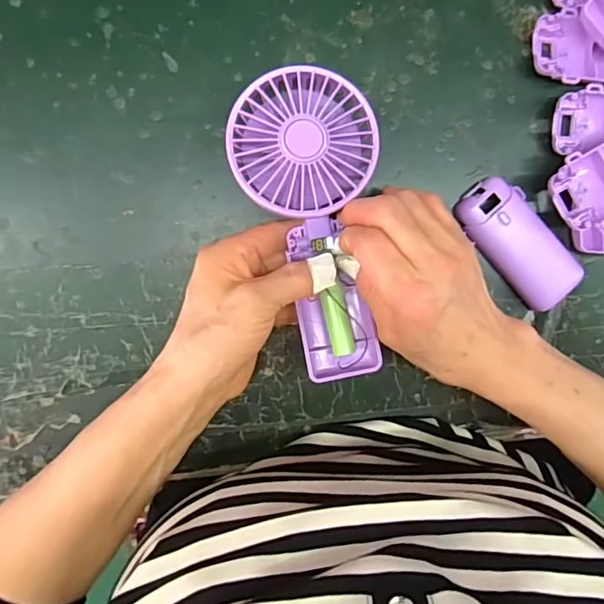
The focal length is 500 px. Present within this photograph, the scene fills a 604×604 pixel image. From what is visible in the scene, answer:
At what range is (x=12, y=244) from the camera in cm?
32.5

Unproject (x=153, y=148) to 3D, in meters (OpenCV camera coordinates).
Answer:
(-0.093, -0.100, 0.315)

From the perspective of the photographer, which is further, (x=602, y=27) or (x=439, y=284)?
(x=602, y=27)

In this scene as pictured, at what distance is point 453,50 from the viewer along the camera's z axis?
1.032ft

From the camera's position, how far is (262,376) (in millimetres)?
343

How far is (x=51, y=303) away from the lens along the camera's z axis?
0.332 m

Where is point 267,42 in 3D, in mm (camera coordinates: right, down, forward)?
(-22, -170, 309)

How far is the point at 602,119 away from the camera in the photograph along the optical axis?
320mm

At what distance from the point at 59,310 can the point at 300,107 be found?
0.653ft

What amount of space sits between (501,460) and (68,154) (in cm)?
34.5

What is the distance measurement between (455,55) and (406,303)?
187mm

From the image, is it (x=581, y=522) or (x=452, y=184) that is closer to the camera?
(x=581, y=522)

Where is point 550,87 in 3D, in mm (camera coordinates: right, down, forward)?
(171, -148, 317)

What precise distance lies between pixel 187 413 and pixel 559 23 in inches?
13.35

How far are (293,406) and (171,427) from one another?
95 mm

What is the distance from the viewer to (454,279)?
0.254 metres

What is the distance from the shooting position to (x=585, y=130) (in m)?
0.324

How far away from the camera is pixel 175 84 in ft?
1.018

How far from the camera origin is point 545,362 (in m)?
0.281

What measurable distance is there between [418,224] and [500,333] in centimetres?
7.7

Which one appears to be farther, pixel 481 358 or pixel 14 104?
pixel 14 104
